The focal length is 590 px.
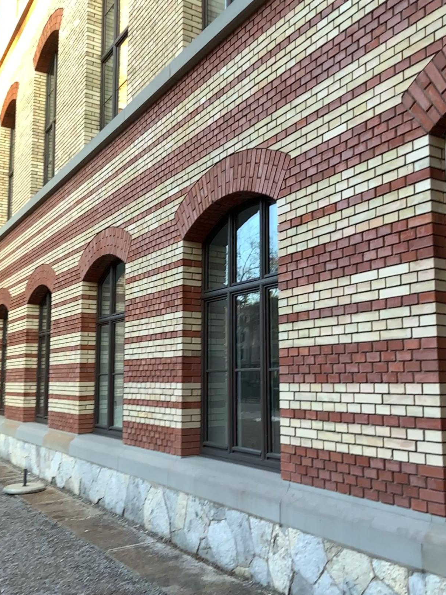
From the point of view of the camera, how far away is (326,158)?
448cm

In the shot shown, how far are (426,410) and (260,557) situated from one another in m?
1.94

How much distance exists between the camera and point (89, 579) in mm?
4704

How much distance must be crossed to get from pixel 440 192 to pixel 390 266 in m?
0.56

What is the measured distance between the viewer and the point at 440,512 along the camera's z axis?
3.48 metres

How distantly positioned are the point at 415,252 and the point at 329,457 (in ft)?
5.21

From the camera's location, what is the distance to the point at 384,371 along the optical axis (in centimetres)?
384

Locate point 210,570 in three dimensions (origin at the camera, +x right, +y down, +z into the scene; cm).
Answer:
(-10, 228, 485)

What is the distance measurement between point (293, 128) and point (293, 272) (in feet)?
3.91

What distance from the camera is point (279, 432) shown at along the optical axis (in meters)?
4.74

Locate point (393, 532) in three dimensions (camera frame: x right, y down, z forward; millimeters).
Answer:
(1051, 1450, 3563)

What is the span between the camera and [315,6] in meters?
4.72

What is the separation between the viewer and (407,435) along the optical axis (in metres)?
3.68

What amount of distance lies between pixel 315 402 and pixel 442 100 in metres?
2.24

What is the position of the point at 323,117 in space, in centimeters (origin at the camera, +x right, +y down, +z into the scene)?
(78, -139, 455)

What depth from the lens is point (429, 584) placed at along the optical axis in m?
3.30

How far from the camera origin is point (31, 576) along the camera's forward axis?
4.74 meters

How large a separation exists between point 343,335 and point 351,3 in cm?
247
